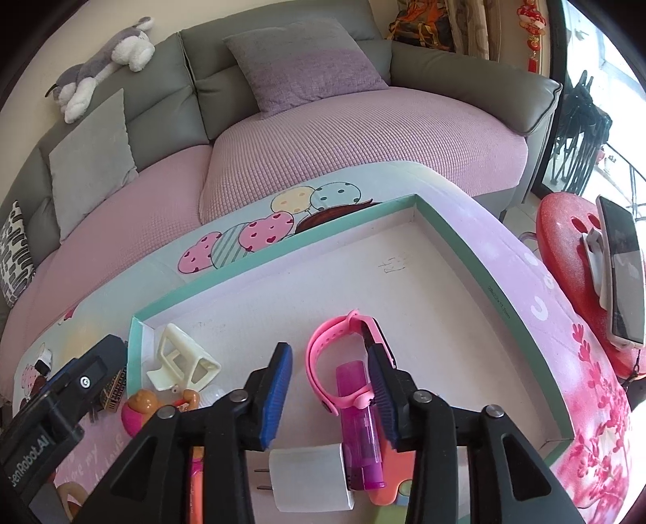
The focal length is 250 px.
What is the distance between the camera and the pink silicone wristband seen at 323,363?
It's about 162 mm away.
The surface at 305,188 vs the surface at 283,75: is the first one farther from the camera? Yes or no?
No
Please give distance of the surface at 216,91 from the pink silicone wristband seen at 323,363.
870 mm
Looking at this photo, what's the depth of the surface at 202,436?
Estimated at 64 mm.
